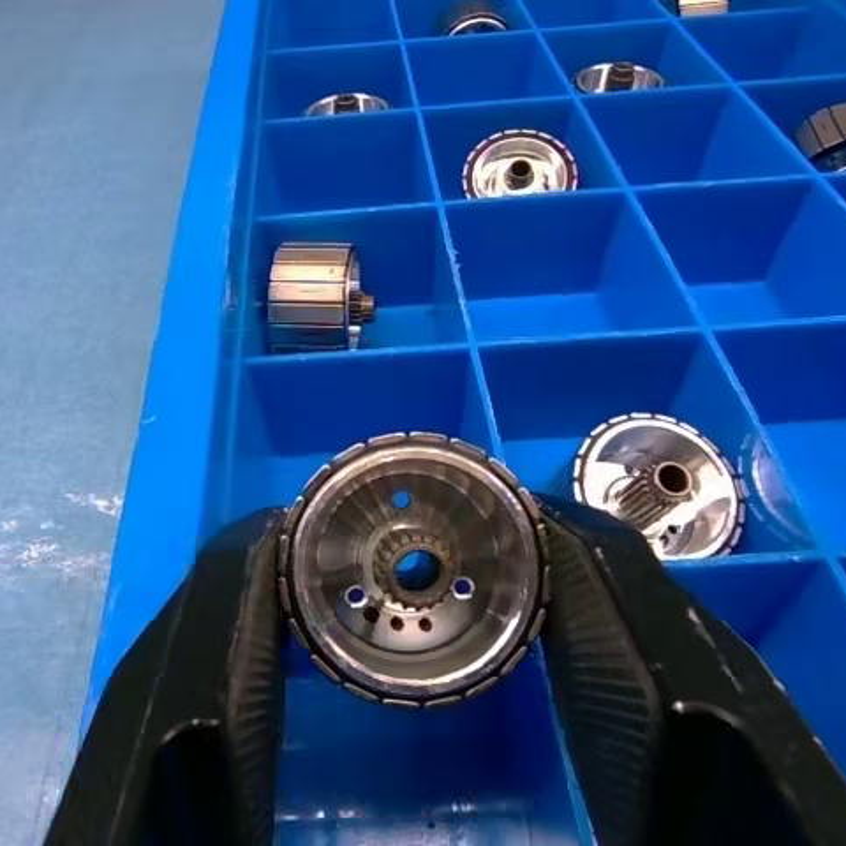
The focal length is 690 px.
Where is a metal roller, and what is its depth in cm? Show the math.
Location: (416, 568)
Endpoints: (413, 434), (413, 705)
Size in pixels = 705 - 434 = 271 px
Real size ~ 3.8 cm
Distance from the camera = focal length * real size / size in pixels = 690 * 3.8 / 271 = 9.7 cm
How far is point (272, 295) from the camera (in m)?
0.170
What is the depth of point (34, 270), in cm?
25.5
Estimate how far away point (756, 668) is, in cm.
6.4
